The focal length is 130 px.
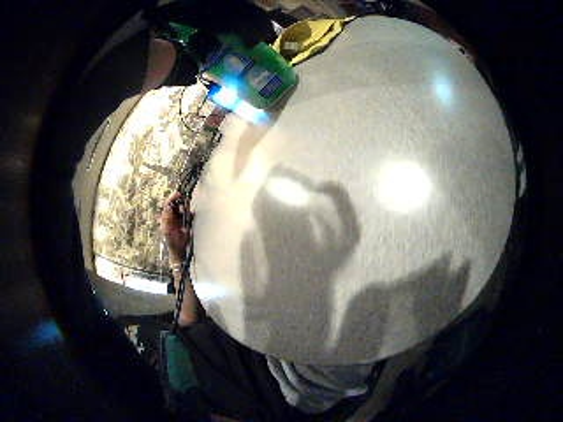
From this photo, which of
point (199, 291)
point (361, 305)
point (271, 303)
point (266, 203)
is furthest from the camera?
point (199, 291)

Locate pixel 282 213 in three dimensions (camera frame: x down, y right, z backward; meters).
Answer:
(0.006, -0.002, -0.072)

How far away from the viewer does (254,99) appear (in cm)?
12.2

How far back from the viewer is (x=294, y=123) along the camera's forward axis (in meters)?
0.091

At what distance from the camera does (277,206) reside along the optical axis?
0.254ft

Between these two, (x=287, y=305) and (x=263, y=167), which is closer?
(x=287, y=305)

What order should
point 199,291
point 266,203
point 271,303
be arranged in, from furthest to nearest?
point 199,291
point 266,203
point 271,303

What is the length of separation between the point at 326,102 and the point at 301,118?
2.1cm

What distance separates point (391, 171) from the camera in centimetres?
3.8

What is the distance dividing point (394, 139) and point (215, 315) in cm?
20.0

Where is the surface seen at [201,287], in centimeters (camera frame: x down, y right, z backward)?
(12.6, -12.6, -15.5)

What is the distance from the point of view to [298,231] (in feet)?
0.199

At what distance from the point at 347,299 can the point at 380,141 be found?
60mm

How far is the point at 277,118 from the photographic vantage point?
0.383 feet

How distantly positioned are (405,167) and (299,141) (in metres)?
0.062

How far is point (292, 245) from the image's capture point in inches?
2.37

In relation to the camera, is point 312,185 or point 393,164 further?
point 312,185

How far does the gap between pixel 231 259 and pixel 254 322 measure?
0.055 metres

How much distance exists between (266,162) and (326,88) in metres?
0.075

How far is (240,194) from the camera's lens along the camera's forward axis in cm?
12.3

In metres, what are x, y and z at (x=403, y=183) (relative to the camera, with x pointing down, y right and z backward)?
(-0.006, 0.038, -0.034)

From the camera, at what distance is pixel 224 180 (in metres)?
0.177

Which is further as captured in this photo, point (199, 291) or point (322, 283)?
point (199, 291)
